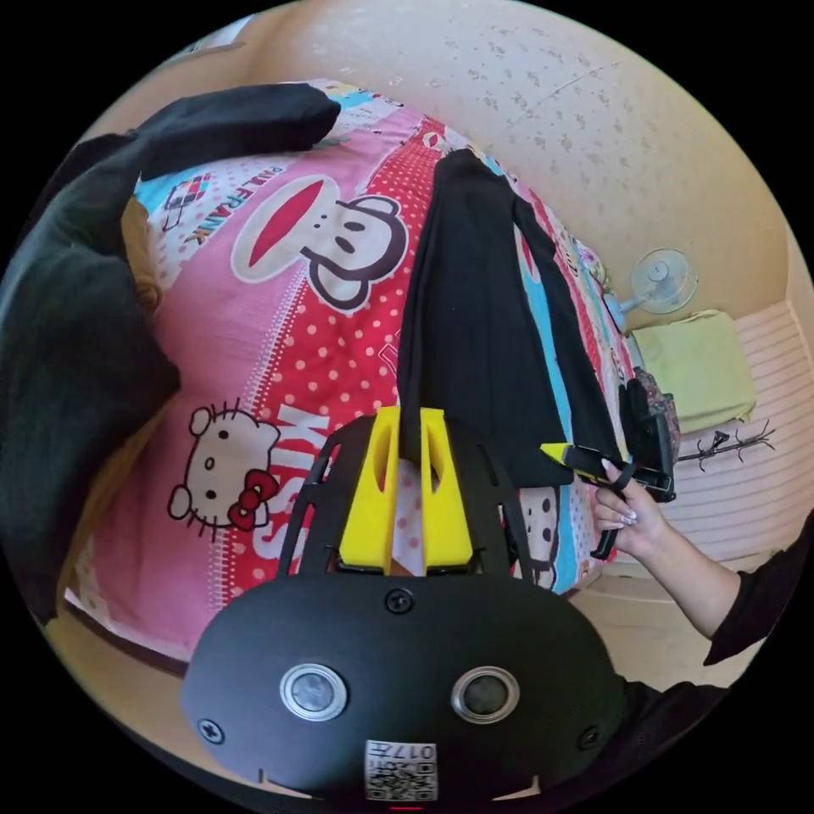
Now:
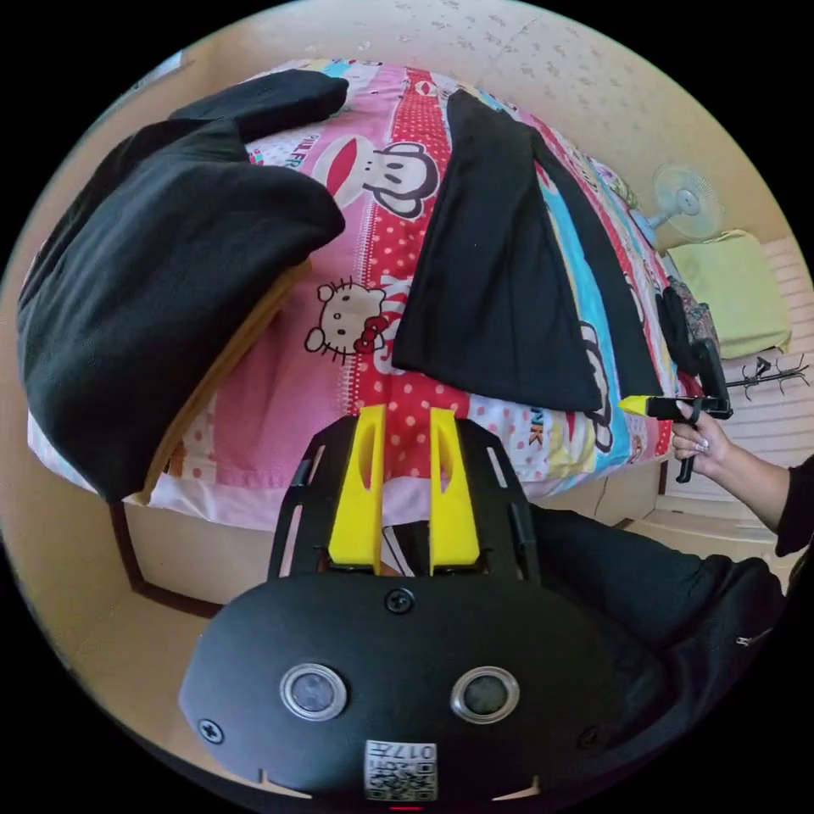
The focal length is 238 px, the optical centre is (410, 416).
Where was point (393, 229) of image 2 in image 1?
[317, 328]
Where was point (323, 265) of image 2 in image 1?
[209, 374]
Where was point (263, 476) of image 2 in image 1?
[147, 631]
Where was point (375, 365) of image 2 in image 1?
[254, 548]
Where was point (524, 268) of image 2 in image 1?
[487, 391]
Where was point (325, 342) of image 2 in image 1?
[191, 507]
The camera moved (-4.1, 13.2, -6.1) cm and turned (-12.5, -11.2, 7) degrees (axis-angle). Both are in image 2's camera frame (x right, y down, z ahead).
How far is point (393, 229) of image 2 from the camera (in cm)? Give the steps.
Same point in image 1: (317, 328)
Lens distortion: too large to triangulate
Estimated depth ≈ 27.3 cm
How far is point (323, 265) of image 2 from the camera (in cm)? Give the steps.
Same point in image 1: (209, 374)
Lens distortion: too large to triangulate
Estimated depth ≈ 24.4 cm
